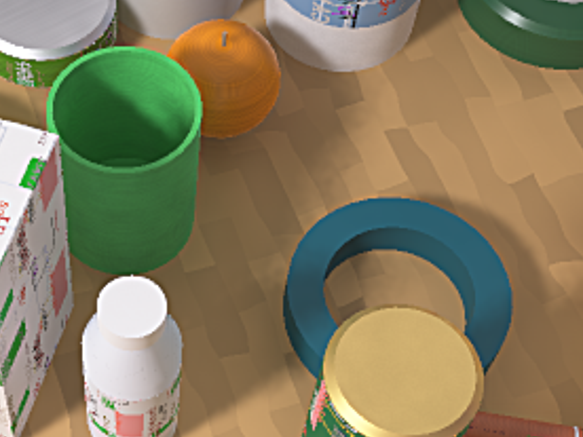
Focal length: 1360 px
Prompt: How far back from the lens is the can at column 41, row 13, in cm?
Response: The can at column 41, row 13 sits about 77 centimetres away.

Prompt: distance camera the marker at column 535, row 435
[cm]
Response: The depth is 69 centimetres.

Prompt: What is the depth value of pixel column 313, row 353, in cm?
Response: Roughly 69 centimetres from the viewpoint.

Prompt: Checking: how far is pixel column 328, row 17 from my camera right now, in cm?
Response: I'd say 77 centimetres.

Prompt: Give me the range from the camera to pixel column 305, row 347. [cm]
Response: Close to 70 centimetres.

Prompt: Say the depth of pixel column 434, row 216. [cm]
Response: I'd say 74 centimetres.

